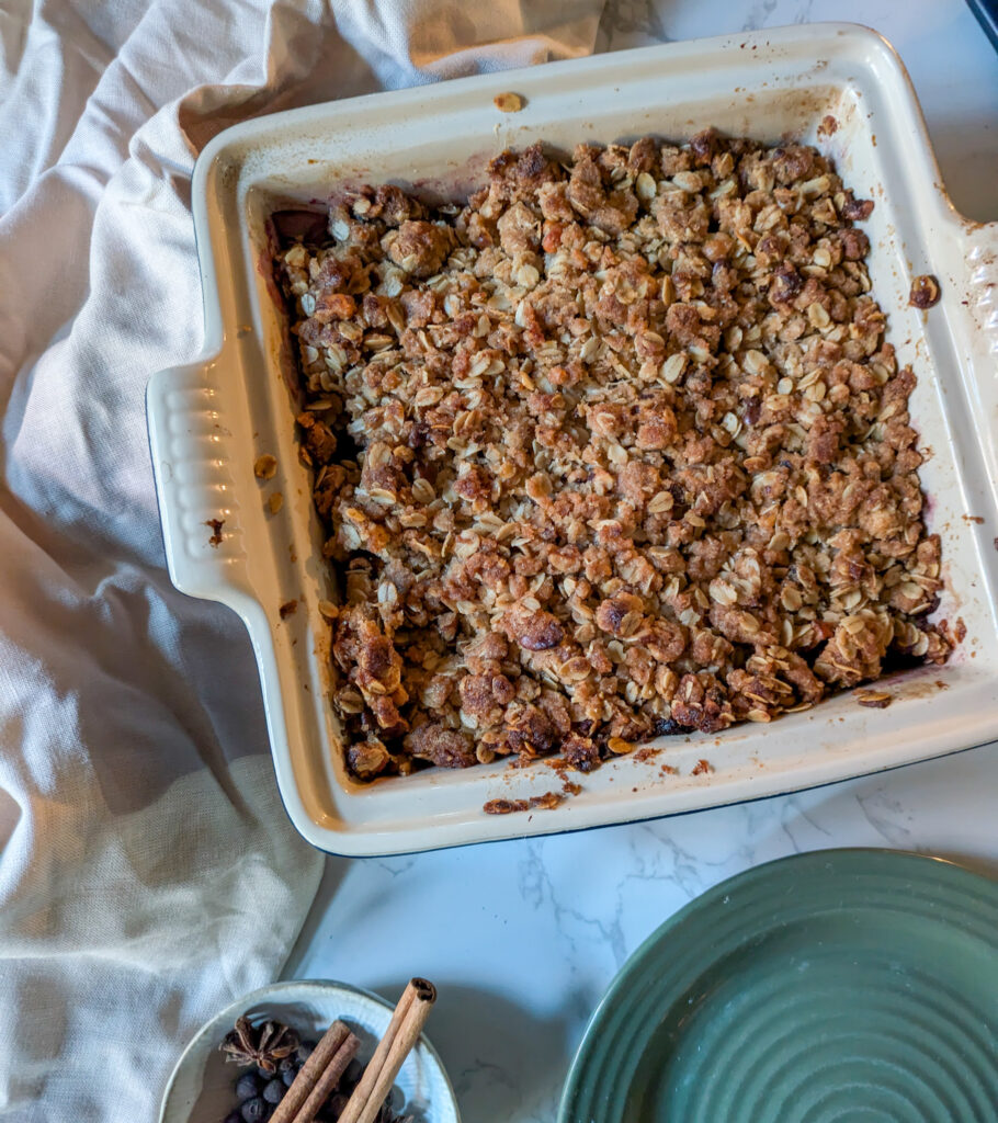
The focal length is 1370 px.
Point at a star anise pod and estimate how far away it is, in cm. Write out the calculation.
Pixel: (259, 1043)
Opposite edges: (219, 1045), (297, 1043)
Apparent size = √((297 - 219)² + (1045 - 1043)²) = 78 px
Real size ≈ 3.0 cm
Depth = focal length × real size / apparent size = 1370 × 3.0 / 78 = 52.7 cm
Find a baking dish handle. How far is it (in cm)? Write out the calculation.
Pixel: (197, 480)
Opposite edges: (182, 366), (213, 600)
Apparent size = √((213 - 182)² + (600 - 366)²) = 236 px
Real size ≈ 7.7 cm
Depth = focal length × real size / apparent size = 1370 × 7.7 / 236 = 44.7 cm
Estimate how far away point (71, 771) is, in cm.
52.1
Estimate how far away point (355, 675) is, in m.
0.471
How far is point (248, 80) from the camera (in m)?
0.517
